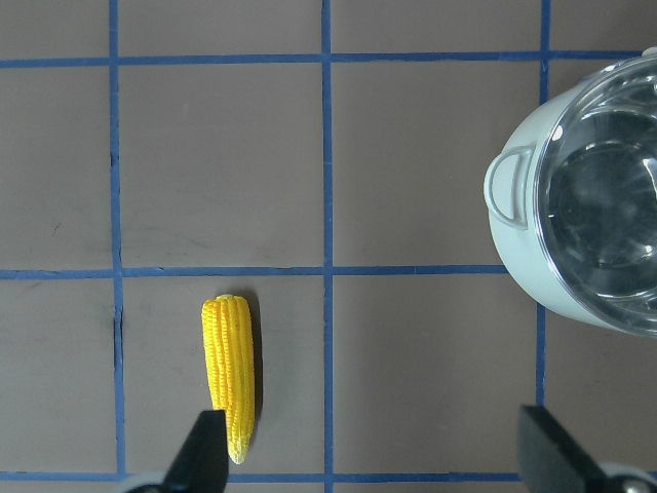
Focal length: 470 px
At what distance from the camera does pixel (542, 37) appear? No need to be exact. 53 centimetres
I'd like the distance from the camera to pixel (186, 164). No need to be exact. 54 centimetres
Give me the range from the camera to pixel (375, 30). No need to be exact. 53 centimetres
Estimate the camera's range to pixel (226, 84). No need to be exact. 53 centimetres
Which object has the greater depth, pixel (578, 292) or pixel (456, 363)? Pixel (456, 363)
Tell me the distance from the viewpoint to pixel (87, 96). No need to be exact. 54 centimetres
